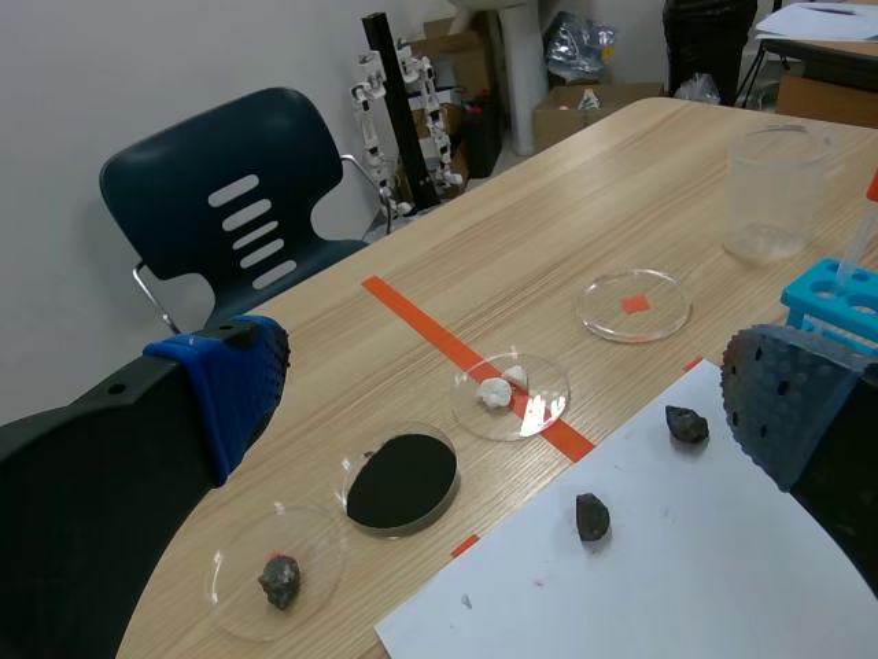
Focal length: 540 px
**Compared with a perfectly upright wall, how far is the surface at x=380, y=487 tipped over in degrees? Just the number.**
87

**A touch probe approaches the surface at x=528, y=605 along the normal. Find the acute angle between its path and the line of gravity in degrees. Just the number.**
0

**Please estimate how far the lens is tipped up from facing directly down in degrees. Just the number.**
50

